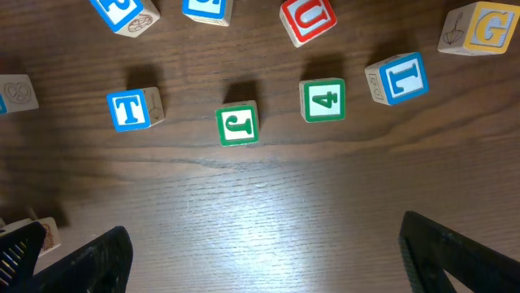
Q: To decrease the gap between the block near [134, 105] and the cube near [396, 76] by moving only the block near [134, 105], do I sweep it right or left in the image?
A: right
Q: A box must be placed so both the block near [134, 105] and the cube near [396, 76] are to its left in the image. Which one should it sit just beside, the cube near [396, 76] or the block near [134, 105]?
A: the cube
